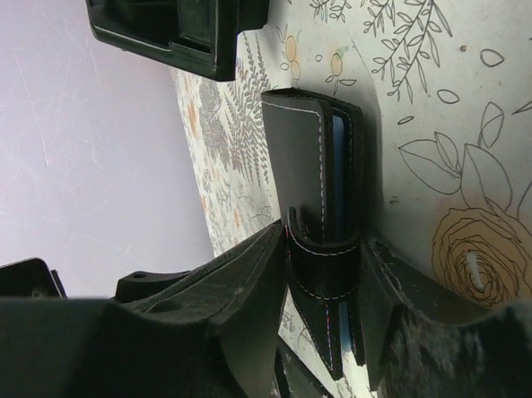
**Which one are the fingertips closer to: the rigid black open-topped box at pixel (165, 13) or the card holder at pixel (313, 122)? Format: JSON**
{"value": "card holder"}

